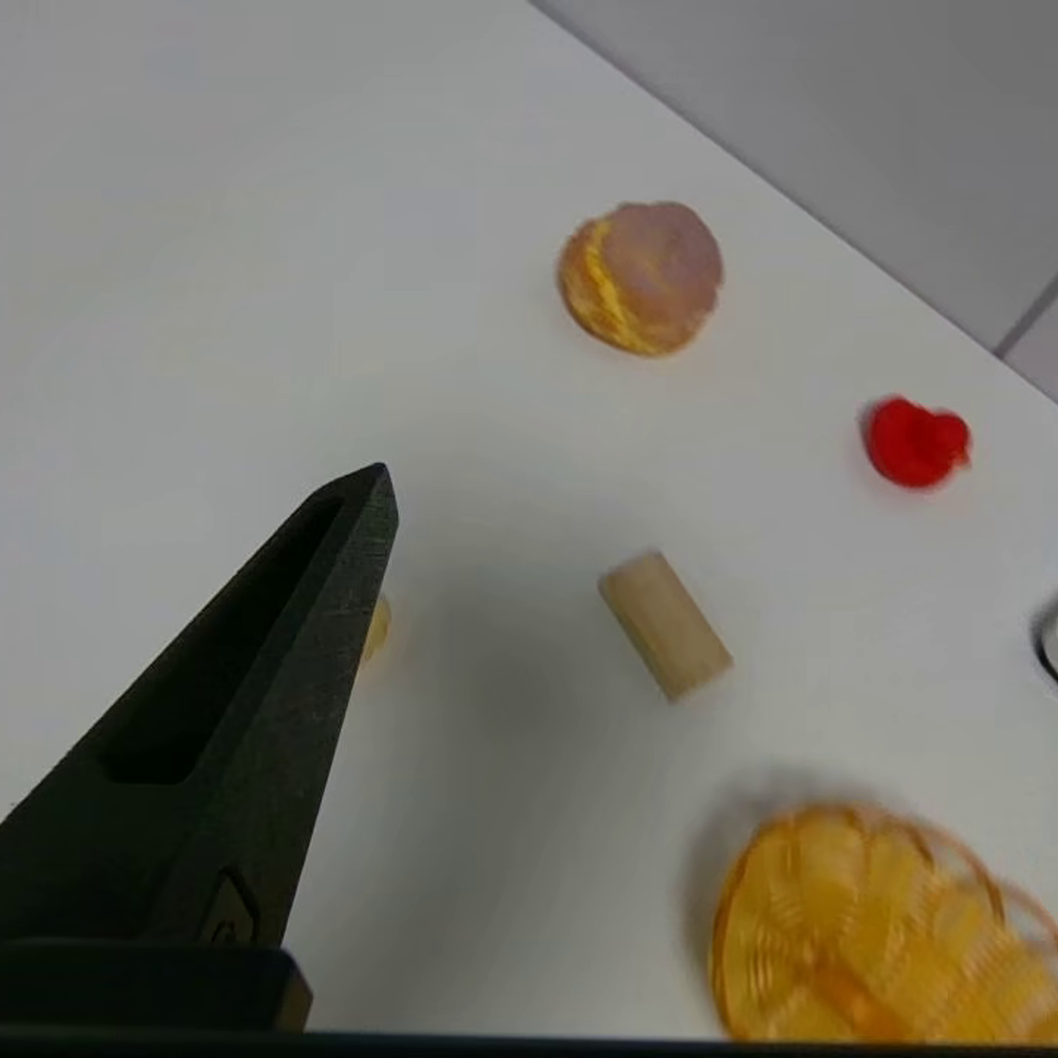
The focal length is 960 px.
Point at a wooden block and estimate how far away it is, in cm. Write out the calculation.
Location: (648, 600)
Edge pixels: (626, 562), (703, 684)
Apparent size = √((703 − 626)² + (684 − 562)²) = 144 px
True size ≈ 6.2 cm
Depth = focal length × true size ÷ apparent size = 960 × 6.2 ÷ 144 = 41.3 cm
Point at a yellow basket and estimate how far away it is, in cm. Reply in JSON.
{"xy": [877, 945], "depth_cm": 34.7}
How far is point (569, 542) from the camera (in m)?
0.435
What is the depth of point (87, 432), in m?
0.413
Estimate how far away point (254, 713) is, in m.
0.079
